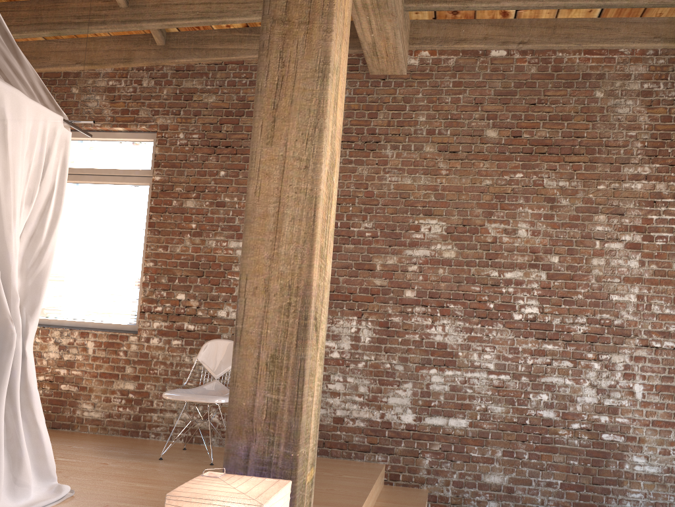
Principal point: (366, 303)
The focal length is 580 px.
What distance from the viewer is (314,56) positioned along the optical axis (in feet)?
7.11

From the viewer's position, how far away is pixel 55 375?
16.8 feet

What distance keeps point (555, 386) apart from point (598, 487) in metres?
0.81

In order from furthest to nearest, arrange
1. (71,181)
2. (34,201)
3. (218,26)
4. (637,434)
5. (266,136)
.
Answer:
(71,181)
(218,26)
(637,434)
(34,201)
(266,136)

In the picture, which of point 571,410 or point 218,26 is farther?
point 218,26

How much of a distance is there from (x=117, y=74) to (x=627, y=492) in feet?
18.1

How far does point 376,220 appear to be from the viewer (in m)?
4.77

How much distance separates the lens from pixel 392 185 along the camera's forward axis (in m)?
4.78

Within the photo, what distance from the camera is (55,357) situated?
5117mm

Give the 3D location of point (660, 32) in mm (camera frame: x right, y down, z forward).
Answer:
(2259, -2087, 4480)

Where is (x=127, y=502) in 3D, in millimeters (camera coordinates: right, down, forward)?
(-1317, 1099, 3217)

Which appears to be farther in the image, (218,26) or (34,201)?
(218,26)

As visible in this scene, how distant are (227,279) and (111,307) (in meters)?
1.14

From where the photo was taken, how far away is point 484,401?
14.9 feet

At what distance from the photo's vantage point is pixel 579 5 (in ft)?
13.2

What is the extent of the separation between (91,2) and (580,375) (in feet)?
15.7

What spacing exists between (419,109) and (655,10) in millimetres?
1898

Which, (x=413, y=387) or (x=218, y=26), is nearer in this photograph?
(x=413, y=387)

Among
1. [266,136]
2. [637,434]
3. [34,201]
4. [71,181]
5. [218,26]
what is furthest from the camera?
[71,181]

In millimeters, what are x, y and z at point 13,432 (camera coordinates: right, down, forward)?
(-1804, 659, 2977)

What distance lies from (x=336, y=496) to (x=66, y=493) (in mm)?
1538

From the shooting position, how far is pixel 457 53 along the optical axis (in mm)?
4758

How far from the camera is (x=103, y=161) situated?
527cm
